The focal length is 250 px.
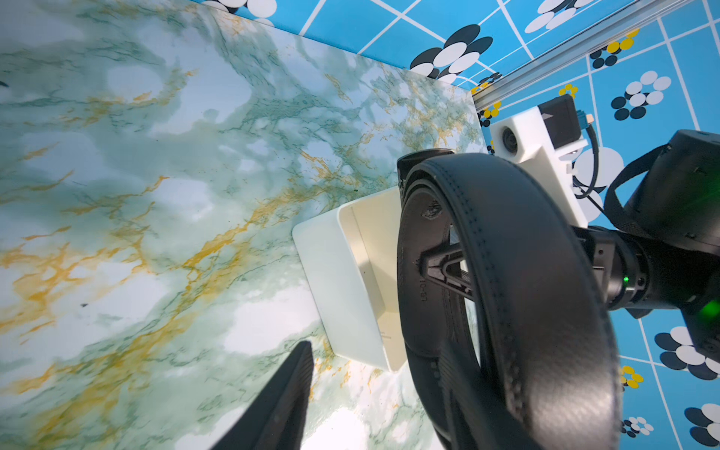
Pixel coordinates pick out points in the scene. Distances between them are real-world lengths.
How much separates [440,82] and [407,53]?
0.155m

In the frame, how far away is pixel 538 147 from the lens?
17.5 centimetres

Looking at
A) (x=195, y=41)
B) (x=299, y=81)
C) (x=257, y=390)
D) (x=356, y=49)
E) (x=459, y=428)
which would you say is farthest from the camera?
(x=356, y=49)

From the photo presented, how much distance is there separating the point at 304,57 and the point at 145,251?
22.8 centimetres

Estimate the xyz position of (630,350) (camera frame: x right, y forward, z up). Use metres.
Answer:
(0.555, 0.541, -0.278)

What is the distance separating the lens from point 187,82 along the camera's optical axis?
0.618 ft

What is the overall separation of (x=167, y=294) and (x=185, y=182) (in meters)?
0.070

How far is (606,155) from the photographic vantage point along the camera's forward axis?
0.524 metres

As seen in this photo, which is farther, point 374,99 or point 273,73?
point 374,99

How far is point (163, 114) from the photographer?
0.173 metres

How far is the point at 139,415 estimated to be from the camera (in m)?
0.137

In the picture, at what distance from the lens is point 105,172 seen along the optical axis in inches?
5.81

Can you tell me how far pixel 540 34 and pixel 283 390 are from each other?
633 mm

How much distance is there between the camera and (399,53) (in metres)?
0.382

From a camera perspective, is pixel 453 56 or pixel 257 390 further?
pixel 453 56

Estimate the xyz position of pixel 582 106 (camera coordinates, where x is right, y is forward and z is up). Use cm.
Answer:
(45.1, 54.0, 21.3)

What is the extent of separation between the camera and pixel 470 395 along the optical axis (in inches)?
2.70

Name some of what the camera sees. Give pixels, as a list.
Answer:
- belt [526, 273]
